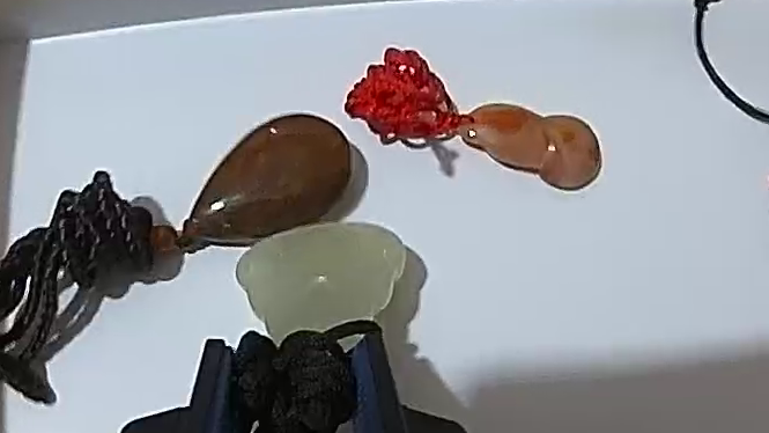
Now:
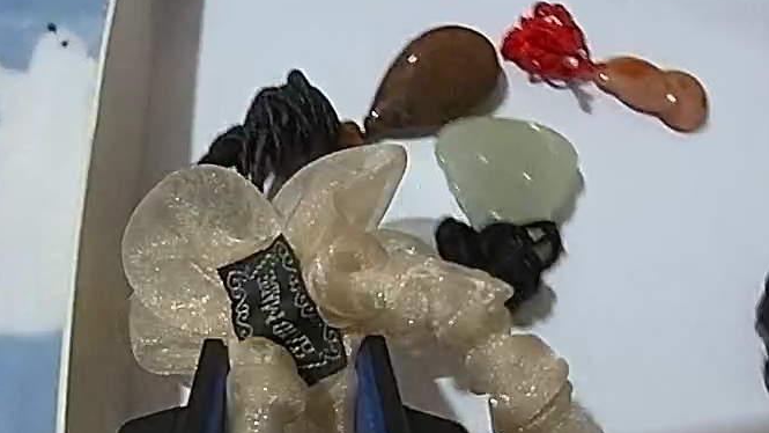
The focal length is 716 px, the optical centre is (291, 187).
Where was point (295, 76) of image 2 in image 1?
[99, 179]
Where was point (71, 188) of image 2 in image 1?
out of view
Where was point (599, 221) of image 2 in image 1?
[455, 307]
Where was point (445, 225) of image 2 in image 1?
[260, 345]
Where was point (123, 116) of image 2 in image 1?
out of view
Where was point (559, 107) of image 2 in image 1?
[415, 171]
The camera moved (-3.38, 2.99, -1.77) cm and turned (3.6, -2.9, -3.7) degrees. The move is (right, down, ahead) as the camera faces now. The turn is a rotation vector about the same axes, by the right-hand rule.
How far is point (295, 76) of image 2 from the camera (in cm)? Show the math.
Same point in image 1: (99, 179)
Lens distortion: small
With the camera's turn undone = (99, 179) rotated by (-3.6, 2.9, 3.7) degrees = (137, 213)
Shift in x = 137 - 295 = -158 px
Pixels from centre = 137 - 291 = -154 px
Depth = (focal length * move right - pixels from centre * move ahead) / shift = (716 * (-3.38) - (-154) * (-1.77)) / (-158) = (-2420.08 - 272.58) / (-158) = -2692.66 / (-158) = 17.0 cm
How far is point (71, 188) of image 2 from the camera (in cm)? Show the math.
Same point in image 1: out of view, so can't triangulate
Depth: about 17.3 cm
